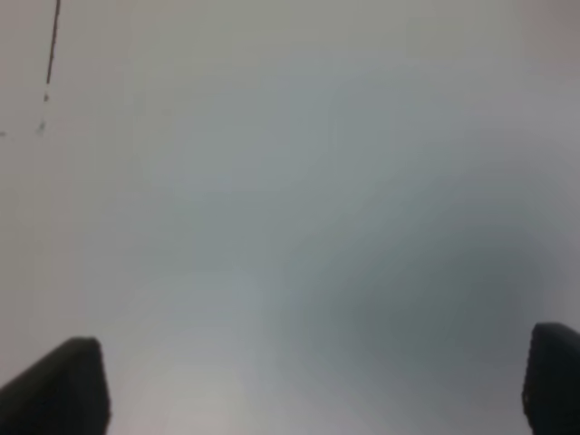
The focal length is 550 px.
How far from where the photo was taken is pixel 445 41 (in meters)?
0.386

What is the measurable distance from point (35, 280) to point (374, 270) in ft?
0.699

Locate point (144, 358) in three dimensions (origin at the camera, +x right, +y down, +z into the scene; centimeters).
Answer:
(-9.0, 8.5, 33.8)

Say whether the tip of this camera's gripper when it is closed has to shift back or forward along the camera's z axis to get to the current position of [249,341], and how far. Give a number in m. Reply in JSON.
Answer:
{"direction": "forward", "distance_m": 0.221}

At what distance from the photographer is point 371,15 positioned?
0.390 metres

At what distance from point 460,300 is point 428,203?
65 mm

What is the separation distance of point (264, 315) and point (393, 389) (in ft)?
0.295

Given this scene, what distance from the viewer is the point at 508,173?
36.6 centimetres

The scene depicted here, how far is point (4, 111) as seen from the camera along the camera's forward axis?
37.5cm

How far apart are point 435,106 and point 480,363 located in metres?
0.169

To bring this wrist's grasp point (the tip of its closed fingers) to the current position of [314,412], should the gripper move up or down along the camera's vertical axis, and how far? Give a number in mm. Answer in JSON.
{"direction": "down", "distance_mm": 86}

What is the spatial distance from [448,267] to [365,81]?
138 millimetres

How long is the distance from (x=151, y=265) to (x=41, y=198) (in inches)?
3.37

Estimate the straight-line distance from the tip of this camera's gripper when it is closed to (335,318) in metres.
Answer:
0.228

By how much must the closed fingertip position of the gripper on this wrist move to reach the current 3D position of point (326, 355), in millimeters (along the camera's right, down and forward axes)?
(19, 54, 219)

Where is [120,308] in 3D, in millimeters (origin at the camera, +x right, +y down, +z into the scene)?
(-106, 56, 345)

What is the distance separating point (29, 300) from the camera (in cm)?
34.6

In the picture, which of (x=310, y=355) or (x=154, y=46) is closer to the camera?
(x=310, y=355)

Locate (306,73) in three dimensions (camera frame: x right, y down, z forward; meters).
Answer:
(0.010, -0.100, 0.381)

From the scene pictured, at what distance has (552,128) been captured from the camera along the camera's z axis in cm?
37.2

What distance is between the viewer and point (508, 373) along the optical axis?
33.7cm

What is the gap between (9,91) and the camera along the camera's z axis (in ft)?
1.239

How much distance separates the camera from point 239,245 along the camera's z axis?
0.355 m
